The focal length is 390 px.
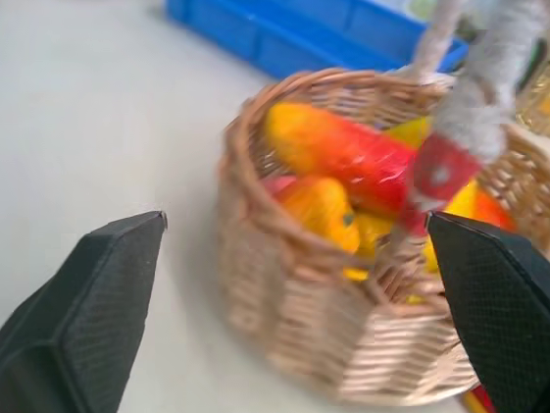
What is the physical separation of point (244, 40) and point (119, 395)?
431 mm

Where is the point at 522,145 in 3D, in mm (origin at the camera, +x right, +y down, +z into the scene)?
(161, -40, 249)

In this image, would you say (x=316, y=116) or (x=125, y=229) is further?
(x=316, y=116)

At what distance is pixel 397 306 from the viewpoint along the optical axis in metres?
0.144

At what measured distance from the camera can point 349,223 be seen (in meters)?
0.193

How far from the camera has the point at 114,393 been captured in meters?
0.070

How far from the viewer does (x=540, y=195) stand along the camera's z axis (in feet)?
0.764

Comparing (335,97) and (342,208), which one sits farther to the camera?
(335,97)

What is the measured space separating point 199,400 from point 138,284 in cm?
14.2

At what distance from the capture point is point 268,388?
0.676 feet

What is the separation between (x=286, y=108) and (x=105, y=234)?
0.574ft

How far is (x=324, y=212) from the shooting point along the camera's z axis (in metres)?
0.188

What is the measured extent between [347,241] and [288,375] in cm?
8.4

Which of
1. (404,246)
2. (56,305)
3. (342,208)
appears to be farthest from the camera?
(342,208)

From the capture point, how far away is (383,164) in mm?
216

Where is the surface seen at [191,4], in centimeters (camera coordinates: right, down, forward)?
(-10.4, -25.2, 47.6)

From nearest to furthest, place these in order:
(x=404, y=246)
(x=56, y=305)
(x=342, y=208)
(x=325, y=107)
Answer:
1. (x=56, y=305)
2. (x=404, y=246)
3. (x=342, y=208)
4. (x=325, y=107)

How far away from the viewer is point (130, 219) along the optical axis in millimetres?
87

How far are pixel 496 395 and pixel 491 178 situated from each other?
0.749 feet

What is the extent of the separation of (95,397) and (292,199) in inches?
5.81

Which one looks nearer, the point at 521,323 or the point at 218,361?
the point at 521,323

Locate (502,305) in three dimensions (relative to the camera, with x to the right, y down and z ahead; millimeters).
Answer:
(41, 18, 69)

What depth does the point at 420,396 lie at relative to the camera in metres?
0.194
